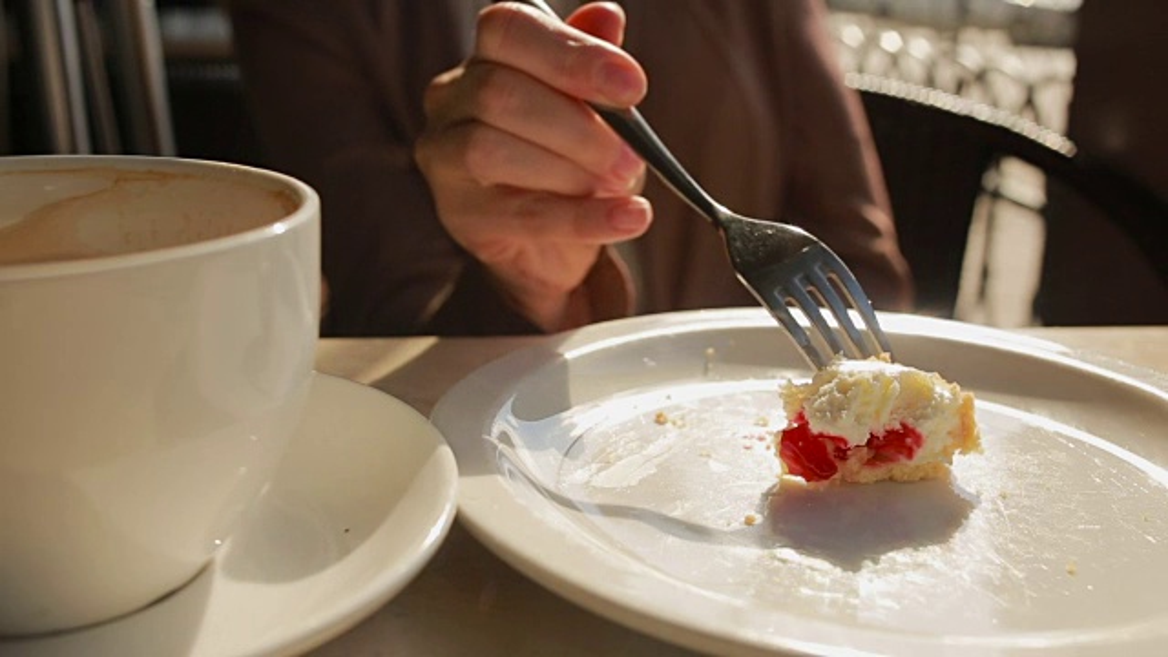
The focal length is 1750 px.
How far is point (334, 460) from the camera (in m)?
0.342
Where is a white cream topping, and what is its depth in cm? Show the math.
Location: (876, 402)
Opposite edges: (782, 393), (959, 409)
Span in the image = √((959 - 782)² + (409 - 393)²) = 178 px
Actual span ≈ 3.8 cm
Distance from the camera = focal length · actual span / span in the image = 1750 · 3.8 / 178 = 37.4 cm
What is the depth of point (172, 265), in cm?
27.4
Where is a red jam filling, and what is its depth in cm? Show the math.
Location: (836, 449)
Opposite edges: (780, 453), (924, 440)
Span in the image = √((924 - 780)² + (453 - 440)²) = 145 px
Actual span ≈ 3.1 cm
Distance from the camera = focal length · actual span / span in the image = 1750 · 3.1 / 145 = 37.4 cm
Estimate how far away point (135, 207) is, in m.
0.326
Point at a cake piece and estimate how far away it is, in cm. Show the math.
Location: (875, 424)
Opposite edges: (778, 435), (975, 420)
Span in the image = √((975 - 778)² + (435 - 420)²) = 198 px
Actual span ≈ 4.2 cm
Distance from the camera = focal length · actual span / span in the image = 1750 · 4.2 / 198 = 37.1 cm
